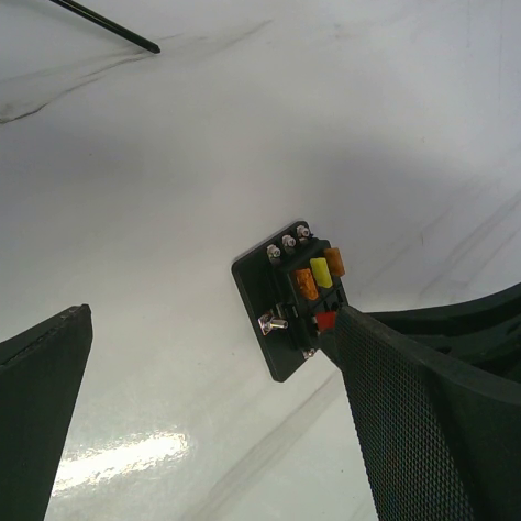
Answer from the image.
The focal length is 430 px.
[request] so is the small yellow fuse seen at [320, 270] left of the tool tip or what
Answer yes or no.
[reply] no
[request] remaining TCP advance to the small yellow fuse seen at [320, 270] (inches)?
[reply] 3.3 in
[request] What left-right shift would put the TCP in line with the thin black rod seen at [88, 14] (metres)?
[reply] left 0.051 m
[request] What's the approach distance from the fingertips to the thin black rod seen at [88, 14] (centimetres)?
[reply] 13.1 cm
